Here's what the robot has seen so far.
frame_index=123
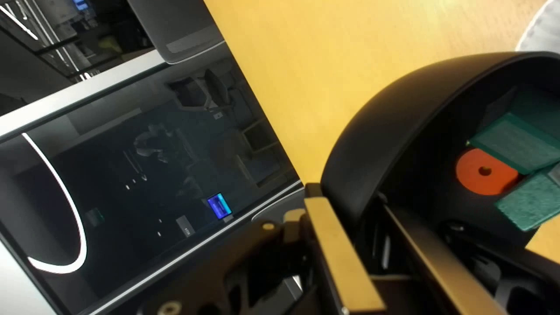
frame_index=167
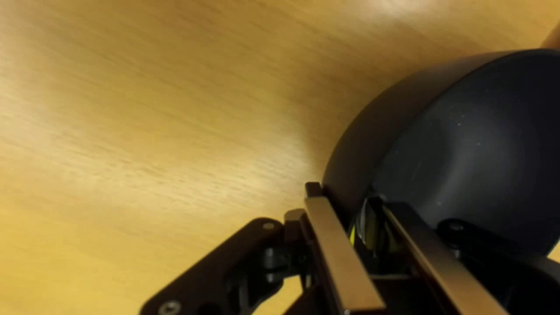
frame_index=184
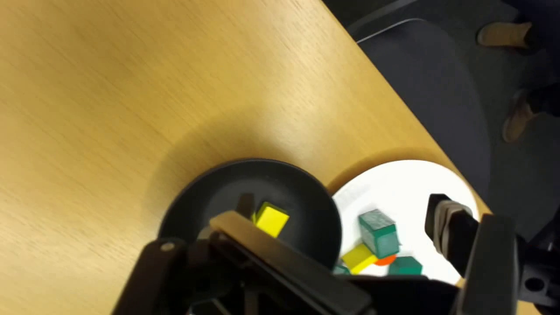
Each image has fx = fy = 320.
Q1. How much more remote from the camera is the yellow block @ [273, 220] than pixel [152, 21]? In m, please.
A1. 0.04 m

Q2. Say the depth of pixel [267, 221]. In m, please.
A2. 0.33 m

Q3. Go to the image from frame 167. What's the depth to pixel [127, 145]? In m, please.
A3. 0.22 m

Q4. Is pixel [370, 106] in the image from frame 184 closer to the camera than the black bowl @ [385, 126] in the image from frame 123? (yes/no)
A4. no

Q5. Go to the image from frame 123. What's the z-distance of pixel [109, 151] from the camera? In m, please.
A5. 2.89 m

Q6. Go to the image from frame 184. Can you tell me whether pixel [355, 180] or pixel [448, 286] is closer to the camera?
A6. pixel [448, 286]

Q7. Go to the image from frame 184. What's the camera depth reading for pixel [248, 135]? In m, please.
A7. 0.33 m

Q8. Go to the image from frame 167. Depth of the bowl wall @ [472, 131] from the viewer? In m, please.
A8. 0.19 m

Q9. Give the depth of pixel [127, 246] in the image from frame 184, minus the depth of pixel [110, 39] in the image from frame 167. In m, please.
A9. 0.15 m

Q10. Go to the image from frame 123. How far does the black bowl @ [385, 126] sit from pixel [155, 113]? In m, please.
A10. 3.32 m

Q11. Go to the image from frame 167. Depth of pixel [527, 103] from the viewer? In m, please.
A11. 0.17 m

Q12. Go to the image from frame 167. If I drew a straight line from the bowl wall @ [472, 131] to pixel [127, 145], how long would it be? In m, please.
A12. 0.22 m

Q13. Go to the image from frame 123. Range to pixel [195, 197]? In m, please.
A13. 3.29 m

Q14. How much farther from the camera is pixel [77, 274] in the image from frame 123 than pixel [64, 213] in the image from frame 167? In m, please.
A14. 2.42 m

